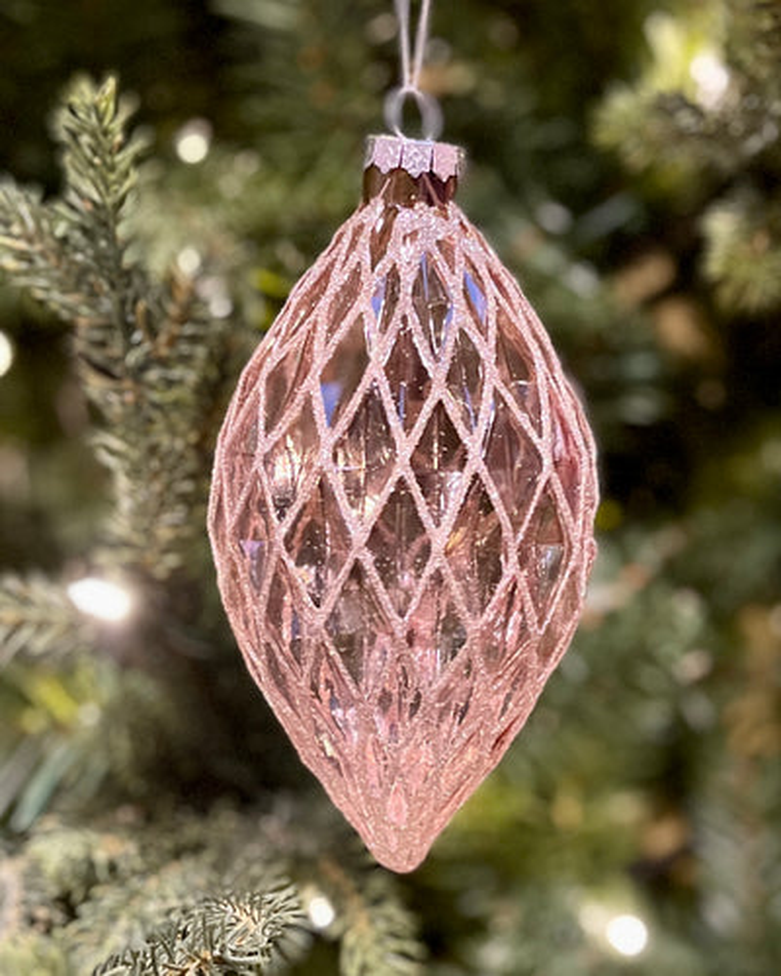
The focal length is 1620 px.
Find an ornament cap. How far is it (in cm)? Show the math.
Position in the image: (414, 157)
Opposite edges: (368, 149), (465, 164)
Apparent size = sqrt((465 - 368)^2 + (164 - 149)^2) = 98 px
Physical size: about 2.0 cm
Distance from the camera = focal length * physical size / apparent size = 1620 * 2.0 / 98 = 33.1 cm
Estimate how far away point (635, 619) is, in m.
0.484
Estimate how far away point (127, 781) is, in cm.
44.5
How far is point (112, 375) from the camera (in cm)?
37.8
